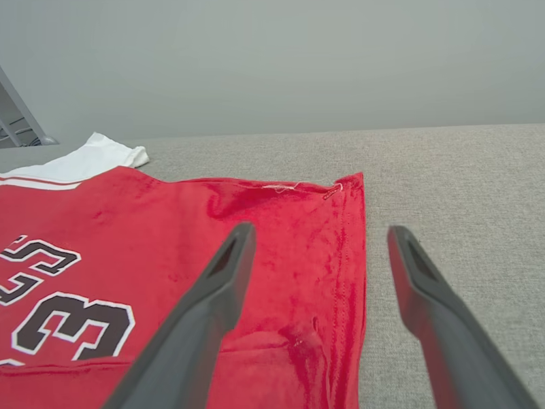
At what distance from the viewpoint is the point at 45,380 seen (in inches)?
8.07

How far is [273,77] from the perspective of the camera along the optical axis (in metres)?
0.577

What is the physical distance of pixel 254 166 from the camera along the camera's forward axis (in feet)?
1.122

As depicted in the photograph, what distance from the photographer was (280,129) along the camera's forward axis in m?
0.643

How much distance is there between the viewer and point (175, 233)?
0.277m

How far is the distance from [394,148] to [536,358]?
228mm

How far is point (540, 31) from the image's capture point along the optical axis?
0.428 m

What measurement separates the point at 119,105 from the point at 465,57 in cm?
63.9

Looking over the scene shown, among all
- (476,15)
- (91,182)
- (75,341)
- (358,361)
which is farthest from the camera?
(476,15)

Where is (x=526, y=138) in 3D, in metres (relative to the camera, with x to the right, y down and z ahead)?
(0.269, -0.070, 0.324)

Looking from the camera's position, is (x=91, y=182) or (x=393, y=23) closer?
(x=91, y=182)

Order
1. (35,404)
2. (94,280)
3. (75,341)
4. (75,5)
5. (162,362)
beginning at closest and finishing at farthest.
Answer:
(162,362) < (35,404) < (75,341) < (94,280) < (75,5)

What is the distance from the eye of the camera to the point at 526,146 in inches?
12.14

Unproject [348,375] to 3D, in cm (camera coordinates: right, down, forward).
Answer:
(3.9, 8.8, 16.9)

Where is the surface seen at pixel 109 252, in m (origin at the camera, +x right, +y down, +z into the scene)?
(-0.126, 0.038, 0.275)

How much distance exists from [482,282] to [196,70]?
1.850 feet

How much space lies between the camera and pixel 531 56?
0.451 m

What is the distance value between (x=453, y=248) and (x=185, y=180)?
233 millimetres

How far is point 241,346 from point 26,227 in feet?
0.805

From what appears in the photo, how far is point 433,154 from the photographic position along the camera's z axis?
12.55 inches

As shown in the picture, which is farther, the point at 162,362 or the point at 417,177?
the point at 417,177

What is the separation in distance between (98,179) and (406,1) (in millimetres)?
457

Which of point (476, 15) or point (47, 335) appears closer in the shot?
point (47, 335)
